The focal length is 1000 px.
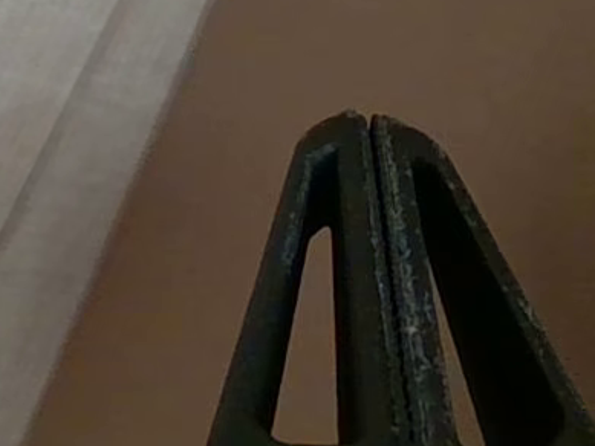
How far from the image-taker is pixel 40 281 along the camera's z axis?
7.39 inches

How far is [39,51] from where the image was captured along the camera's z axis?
15.9 cm

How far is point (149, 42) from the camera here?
6.76 inches

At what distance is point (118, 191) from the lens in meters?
0.190
